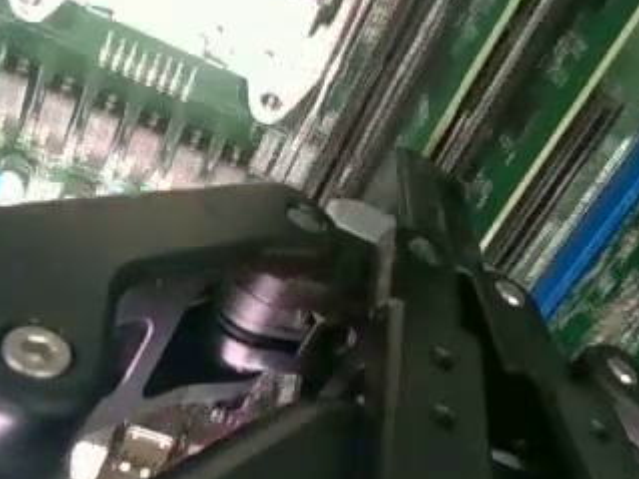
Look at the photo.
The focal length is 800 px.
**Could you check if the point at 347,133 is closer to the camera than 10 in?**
yes

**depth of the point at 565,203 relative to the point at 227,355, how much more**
3.5 in

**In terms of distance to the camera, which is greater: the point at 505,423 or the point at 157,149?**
the point at 157,149

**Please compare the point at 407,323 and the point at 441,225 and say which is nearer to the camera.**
the point at 407,323

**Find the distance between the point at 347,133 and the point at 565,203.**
2.3 in

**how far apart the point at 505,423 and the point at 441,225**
1.7 in

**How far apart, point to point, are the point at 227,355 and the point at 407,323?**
1.0 in

